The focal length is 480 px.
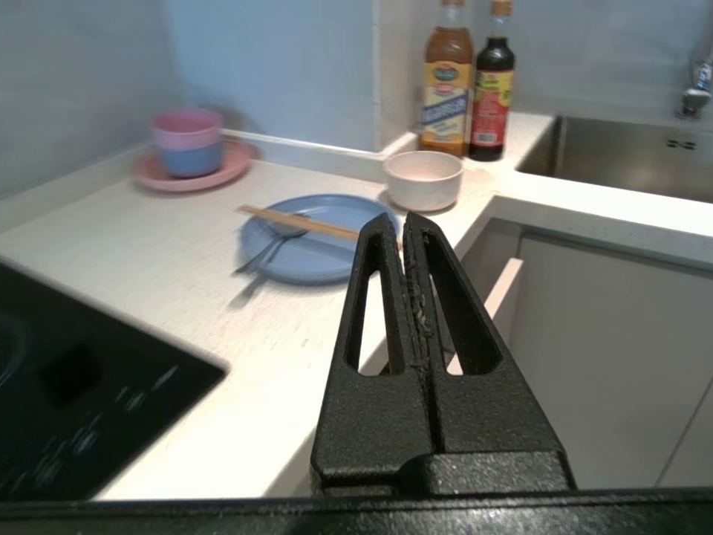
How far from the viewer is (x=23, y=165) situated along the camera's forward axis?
0.69 m

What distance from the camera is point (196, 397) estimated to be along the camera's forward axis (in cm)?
40.4

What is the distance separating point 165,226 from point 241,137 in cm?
26.2

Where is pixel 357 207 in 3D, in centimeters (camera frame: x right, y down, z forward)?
(0.1, -8.1, 66.1)

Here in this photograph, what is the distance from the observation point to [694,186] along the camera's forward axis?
1002mm

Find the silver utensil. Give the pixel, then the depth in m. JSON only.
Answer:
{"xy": [266, 252], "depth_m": 0.587}

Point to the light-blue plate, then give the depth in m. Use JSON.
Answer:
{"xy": [322, 257], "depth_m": 0.585}

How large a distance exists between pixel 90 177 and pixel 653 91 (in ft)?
3.70

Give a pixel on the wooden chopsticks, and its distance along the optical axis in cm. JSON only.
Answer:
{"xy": [300, 221], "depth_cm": 60.4}

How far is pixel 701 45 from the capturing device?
948 millimetres

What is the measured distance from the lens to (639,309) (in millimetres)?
709

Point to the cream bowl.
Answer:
(422, 180)

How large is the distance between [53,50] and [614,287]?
0.88 meters

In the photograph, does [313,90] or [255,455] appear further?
[313,90]

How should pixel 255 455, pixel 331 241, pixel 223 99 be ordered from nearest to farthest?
pixel 255 455
pixel 331 241
pixel 223 99

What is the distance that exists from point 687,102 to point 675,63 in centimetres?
10.8

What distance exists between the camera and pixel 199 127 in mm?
795

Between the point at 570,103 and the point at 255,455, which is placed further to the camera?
the point at 570,103

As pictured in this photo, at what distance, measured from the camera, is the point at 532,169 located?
0.92m

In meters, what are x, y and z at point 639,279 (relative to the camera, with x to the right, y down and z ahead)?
(0.405, 0.018, 0.687)

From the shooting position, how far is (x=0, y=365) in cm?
44.4
